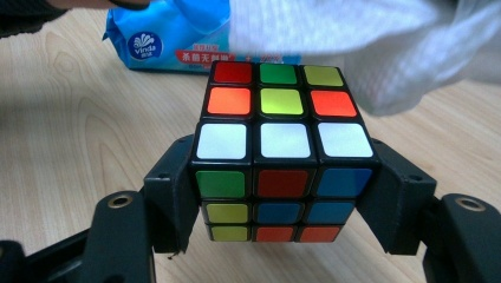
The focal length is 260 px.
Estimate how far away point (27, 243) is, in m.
0.149
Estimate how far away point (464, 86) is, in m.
0.322
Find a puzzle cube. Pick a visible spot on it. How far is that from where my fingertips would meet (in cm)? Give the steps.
Where the fingertips would meet: pixel (270, 156), depth: about 11.2 cm
Puzzle cube: pixel (284, 163), depth: about 7.4 cm
Ahead = object depth - fingertip depth = 7.4 - 11.2 = -3.8 cm
Right of the fingertips: about 0.1 cm
Down from the fingertips: about 0.0 cm
Straight-line distance = sqrt(ahead^2 + right^2 + down^2) = sqrt((-3.8)^2 + 0.1^2 + 0.0^2) = 3.8 cm
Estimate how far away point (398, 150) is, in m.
0.231
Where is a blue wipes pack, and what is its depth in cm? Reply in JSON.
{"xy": [168, 38], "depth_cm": 25.2}
